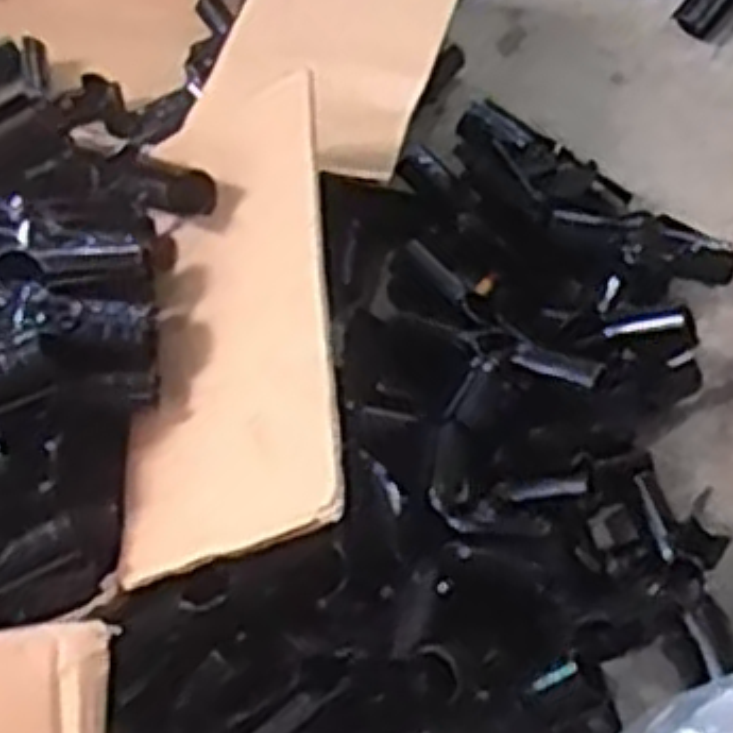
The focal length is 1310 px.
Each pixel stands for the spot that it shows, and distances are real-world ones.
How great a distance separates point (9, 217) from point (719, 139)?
0.511 metres

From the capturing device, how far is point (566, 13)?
3.294 feet

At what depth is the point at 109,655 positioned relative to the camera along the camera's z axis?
0.677 metres

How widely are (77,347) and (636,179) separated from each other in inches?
17.94

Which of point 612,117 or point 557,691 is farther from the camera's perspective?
point 612,117

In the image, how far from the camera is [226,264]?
706 millimetres

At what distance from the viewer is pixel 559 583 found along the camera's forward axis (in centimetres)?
76.0

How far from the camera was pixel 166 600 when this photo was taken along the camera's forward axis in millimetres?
686

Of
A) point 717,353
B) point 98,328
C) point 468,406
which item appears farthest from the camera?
point 717,353

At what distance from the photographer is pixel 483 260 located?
2.910ft

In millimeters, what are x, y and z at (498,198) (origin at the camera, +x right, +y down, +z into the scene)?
(87, -111, 860)

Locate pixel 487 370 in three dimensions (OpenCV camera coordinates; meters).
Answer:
(0.070, 0.002, 0.761)

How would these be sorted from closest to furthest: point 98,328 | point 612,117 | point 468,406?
point 98,328, point 468,406, point 612,117

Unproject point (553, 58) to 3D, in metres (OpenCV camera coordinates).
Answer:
(0.145, -0.238, 0.991)

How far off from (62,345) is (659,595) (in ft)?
1.202

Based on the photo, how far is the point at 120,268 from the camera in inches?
26.68

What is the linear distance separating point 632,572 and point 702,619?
5.0cm

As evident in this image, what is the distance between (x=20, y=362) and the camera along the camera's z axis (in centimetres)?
64.5

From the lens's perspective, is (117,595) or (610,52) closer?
(117,595)

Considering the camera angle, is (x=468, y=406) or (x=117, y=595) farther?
(x=468, y=406)

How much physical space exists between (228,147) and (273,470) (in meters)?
0.205

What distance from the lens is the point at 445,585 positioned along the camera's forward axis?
71.0 cm

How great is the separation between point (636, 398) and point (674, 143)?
0.787 ft
